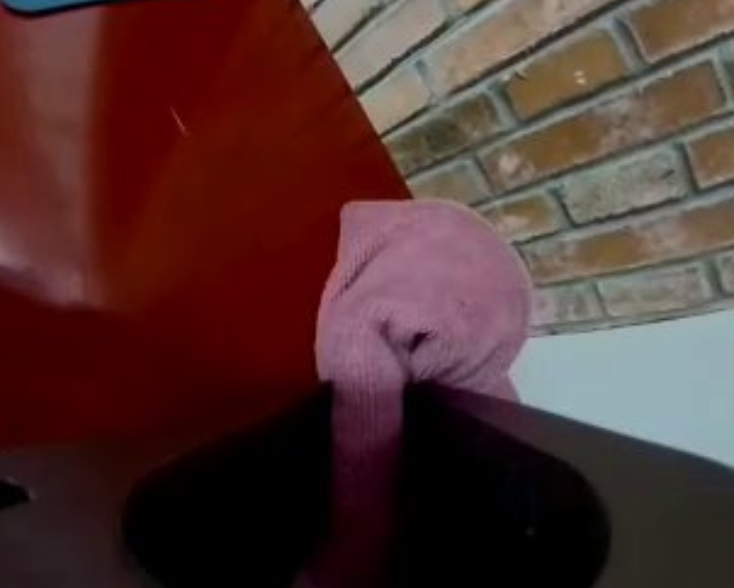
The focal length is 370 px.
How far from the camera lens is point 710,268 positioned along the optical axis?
27.6 centimetres

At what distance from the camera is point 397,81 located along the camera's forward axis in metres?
0.346

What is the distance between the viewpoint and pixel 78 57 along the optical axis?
0.246ft

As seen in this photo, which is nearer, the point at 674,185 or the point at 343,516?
the point at 343,516

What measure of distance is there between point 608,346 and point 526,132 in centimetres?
25.4

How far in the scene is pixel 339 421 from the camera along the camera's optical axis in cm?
10.7

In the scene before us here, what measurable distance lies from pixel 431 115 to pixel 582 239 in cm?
20.4

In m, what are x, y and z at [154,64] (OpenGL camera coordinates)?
(-0.068, 0.068, -0.090)

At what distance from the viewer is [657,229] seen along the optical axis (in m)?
0.287

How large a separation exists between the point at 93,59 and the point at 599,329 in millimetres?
482

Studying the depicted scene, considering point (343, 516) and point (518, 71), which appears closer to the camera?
point (343, 516)

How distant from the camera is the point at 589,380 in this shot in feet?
1.224

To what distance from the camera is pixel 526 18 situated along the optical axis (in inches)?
9.35

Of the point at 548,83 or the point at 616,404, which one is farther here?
the point at 616,404

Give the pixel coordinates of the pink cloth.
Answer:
(424, 280)

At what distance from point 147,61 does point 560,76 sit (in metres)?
0.312

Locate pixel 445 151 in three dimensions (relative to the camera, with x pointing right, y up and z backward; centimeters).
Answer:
(8.6, 15.0, -36.8)

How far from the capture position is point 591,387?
1.203 ft
